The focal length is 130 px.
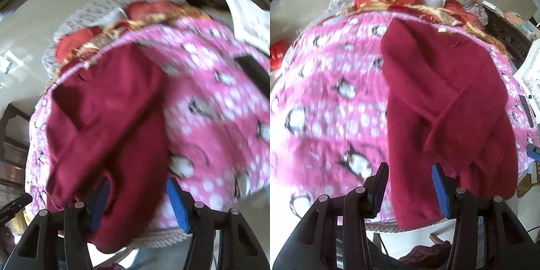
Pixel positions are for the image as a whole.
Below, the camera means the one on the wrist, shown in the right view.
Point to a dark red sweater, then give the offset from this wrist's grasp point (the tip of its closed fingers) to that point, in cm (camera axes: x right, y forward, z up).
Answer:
(443,99), offset (6.3, 8.5, 9.9)

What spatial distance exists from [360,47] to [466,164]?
34.3cm

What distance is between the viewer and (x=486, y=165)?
0.195 m

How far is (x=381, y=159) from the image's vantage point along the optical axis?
18.5 cm

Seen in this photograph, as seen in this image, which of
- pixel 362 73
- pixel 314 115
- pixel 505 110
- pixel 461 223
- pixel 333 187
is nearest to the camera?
pixel 461 223

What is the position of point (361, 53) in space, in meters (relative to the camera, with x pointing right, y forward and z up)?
(-0.103, 0.242, 0.190)

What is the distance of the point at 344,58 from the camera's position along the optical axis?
222mm

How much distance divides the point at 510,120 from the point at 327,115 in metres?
0.458

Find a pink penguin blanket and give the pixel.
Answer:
(328, 116)

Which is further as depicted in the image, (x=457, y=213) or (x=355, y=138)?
(x=355, y=138)

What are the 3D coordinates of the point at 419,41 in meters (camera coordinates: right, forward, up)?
(0.035, 0.273, 0.249)

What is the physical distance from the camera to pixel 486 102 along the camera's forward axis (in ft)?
0.861

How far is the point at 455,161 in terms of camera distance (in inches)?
7.08

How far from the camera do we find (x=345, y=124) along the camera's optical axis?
0.189m

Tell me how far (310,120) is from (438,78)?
25.4 centimetres

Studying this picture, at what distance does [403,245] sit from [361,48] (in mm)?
940

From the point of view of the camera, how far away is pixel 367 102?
0.212 meters

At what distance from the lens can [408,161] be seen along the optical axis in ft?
0.555

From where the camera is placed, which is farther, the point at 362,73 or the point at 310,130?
the point at 362,73
